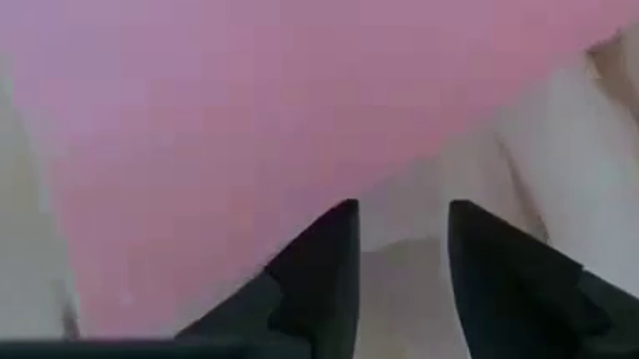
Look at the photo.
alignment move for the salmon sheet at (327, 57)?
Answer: 0.7 inches left and 1.1 inches up
